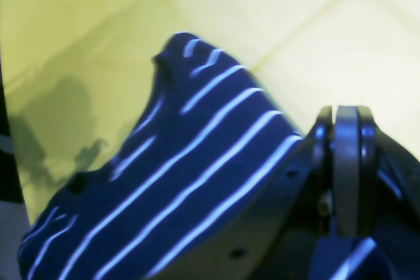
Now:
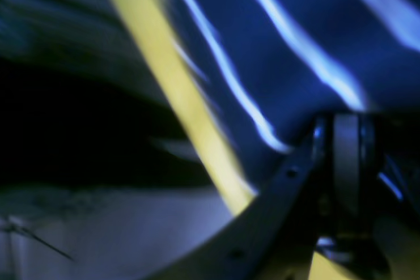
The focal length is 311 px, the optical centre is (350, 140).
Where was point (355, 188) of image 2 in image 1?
moved
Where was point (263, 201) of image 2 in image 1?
on the gripper
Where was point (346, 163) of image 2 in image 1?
moved
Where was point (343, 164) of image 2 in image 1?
moved
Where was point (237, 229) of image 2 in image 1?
on the gripper
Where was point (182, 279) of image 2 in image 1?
on the gripper
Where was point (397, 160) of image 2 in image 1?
on the gripper
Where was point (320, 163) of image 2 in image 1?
on the gripper
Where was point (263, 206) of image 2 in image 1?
on the gripper
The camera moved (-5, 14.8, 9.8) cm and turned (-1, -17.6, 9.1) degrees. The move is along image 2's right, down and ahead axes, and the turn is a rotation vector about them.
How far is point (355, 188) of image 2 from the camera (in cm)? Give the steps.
Same point in image 1: it moved, so can't triangulate
Depth: about 9.3 cm
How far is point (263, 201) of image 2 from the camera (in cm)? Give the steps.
Same point in image 1: it moves with the camera, so can't triangulate
Depth: about 7.2 cm
